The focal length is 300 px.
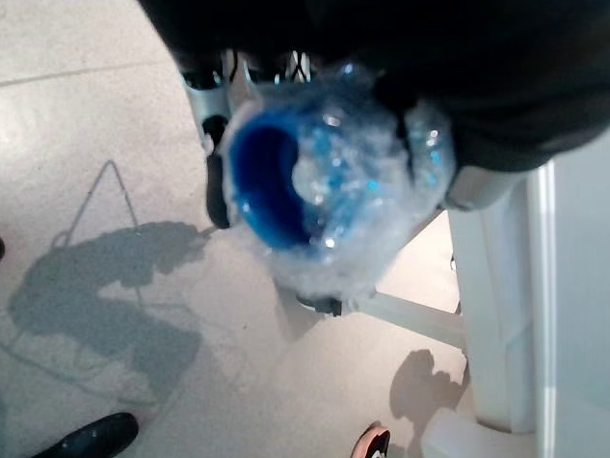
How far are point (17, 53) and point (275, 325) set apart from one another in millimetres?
643

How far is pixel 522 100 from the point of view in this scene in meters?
0.06

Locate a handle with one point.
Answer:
(322,201)

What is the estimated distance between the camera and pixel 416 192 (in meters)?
0.08

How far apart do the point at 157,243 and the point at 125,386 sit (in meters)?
0.25

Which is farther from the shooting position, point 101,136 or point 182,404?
point 182,404

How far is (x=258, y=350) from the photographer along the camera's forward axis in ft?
2.21

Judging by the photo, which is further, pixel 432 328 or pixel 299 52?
pixel 432 328

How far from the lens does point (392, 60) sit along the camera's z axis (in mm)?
64

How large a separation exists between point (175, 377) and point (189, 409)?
0.07 m

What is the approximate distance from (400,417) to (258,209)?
1168mm

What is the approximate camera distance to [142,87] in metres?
0.54

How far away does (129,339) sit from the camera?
1.713 ft

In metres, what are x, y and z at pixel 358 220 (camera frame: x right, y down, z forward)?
(0.013, -0.002, 0.075)

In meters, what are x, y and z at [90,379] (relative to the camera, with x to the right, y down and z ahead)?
(-0.351, 0.246, 0.486)

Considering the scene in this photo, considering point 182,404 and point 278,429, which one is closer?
point 182,404

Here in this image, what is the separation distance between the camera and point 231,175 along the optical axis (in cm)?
9.6

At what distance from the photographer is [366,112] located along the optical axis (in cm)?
7.4
